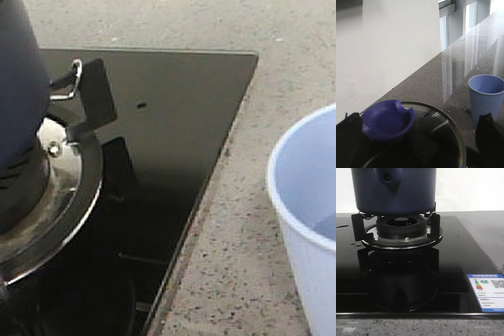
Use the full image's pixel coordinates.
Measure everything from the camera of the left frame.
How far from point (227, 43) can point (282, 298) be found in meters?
0.234

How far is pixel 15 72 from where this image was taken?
1.070ft

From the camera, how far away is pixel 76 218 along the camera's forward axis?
1.276 feet

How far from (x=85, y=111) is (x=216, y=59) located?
0.115 metres

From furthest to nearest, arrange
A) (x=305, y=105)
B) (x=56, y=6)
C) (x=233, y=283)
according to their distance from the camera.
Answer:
(x=56, y=6) > (x=305, y=105) > (x=233, y=283)

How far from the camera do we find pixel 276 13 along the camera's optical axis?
1.734ft

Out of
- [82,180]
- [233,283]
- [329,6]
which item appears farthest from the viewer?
[329,6]

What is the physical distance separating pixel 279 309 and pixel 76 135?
17.7cm

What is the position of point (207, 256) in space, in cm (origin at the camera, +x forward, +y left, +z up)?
(36.8, -2.2, -4.9)

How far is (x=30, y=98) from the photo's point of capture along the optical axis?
34.2 cm

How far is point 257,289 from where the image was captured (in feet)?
1.137

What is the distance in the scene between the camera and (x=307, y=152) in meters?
0.276

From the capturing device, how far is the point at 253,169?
1.349 ft

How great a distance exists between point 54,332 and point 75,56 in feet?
0.854

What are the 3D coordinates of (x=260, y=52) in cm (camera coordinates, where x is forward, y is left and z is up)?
(49.7, -6.6, 8.3)

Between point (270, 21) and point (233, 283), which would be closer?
point (233, 283)

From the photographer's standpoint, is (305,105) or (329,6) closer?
(305,105)

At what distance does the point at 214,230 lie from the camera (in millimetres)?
380

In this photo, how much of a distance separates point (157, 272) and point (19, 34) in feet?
0.470

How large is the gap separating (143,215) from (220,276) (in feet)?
0.207

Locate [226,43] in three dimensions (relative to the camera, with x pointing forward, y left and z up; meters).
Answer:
(0.512, -0.043, 0.093)

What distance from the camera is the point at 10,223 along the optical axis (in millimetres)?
382

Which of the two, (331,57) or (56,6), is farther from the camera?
(56,6)
